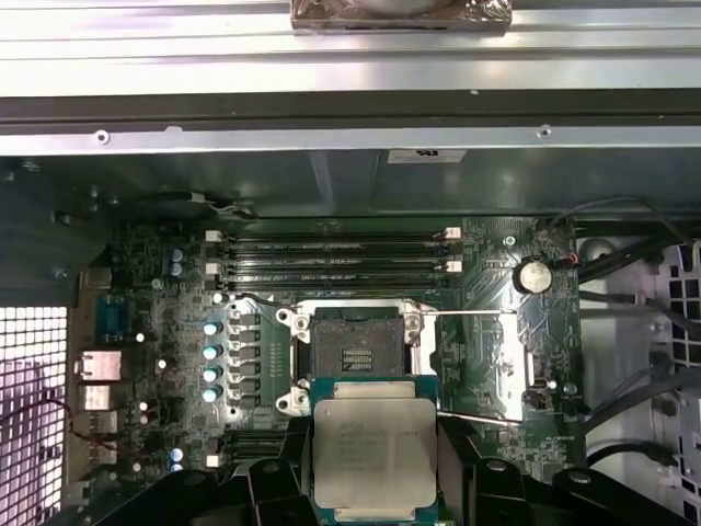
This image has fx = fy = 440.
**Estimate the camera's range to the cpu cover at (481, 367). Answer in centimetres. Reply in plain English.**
The cpu cover at (481, 367) is at a depth of 27.4 centimetres.

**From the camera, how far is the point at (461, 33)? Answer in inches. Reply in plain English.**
The point at (461, 33) is at a depth of 12.4 inches.

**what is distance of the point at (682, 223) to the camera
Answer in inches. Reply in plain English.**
Relative to the camera, the point at (682, 223) sits at a depth of 10.8 inches.

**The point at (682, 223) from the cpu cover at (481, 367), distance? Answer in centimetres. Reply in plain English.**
The 3D distance between the point at (682, 223) and the cpu cover at (481, 367) comes to 15.8 centimetres.

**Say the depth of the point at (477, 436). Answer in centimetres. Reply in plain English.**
Relative to the camera, the point at (477, 436) sits at a depth of 13.3 centimetres.

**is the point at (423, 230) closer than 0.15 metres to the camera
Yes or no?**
No

